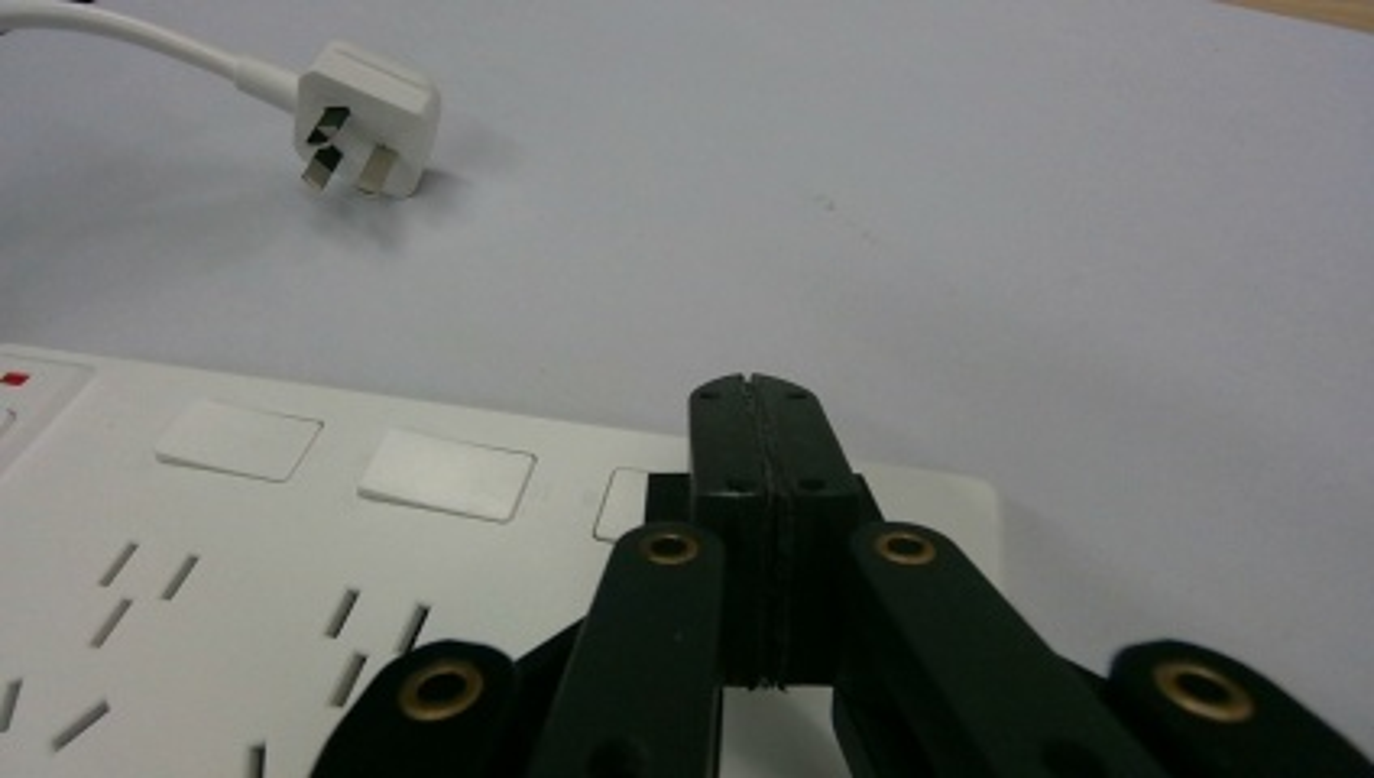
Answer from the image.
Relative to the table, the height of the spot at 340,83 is 3.8 centimeters.
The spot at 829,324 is 0.0 centimeters above the table.
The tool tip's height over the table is 3.4 centimeters.
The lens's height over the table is 12.6 centimeters.
